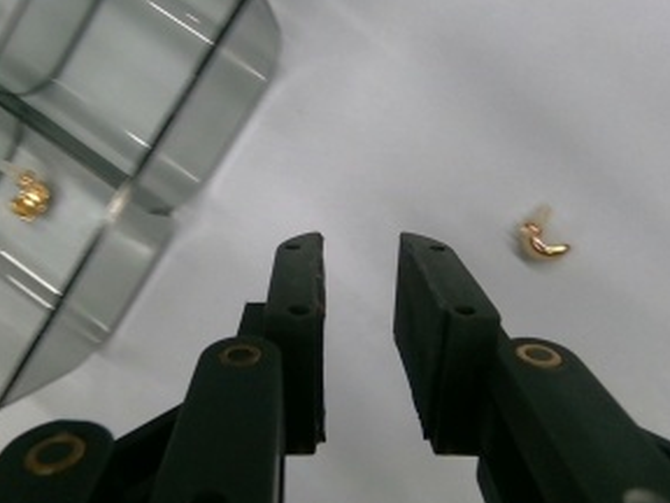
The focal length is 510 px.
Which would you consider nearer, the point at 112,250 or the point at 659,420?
the point at 112,250

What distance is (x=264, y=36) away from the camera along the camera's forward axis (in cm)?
14.0

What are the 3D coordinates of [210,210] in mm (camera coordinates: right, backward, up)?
(-39, -157, 13)

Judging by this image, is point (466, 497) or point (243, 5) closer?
point (243, 5)

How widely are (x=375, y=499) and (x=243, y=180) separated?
0.109 m

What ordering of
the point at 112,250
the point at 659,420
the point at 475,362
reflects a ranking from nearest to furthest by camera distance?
the point at 475,362 → the point at 112,250 → the point at 659,420

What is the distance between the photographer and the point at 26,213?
0.157m

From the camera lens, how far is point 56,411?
0.167 metres

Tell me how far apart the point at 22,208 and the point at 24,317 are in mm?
36

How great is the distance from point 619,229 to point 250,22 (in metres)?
0.117

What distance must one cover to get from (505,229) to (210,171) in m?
0.091

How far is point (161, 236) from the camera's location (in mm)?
157

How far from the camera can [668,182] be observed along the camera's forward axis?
0.483 feet

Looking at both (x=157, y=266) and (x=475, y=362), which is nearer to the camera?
(x=475, y=362)

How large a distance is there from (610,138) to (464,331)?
0.106m

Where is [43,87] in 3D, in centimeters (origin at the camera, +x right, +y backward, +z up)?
(-9.3, -15.7, 5.2)

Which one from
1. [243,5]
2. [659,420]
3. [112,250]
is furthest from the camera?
[659,420]

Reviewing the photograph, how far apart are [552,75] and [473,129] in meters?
0.026

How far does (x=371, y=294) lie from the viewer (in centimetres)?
15.6

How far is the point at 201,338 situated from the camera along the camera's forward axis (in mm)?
161

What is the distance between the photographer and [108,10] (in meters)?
0.154

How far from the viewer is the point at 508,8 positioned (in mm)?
146

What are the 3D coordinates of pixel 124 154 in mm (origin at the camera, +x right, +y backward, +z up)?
(-66, -157, 30)
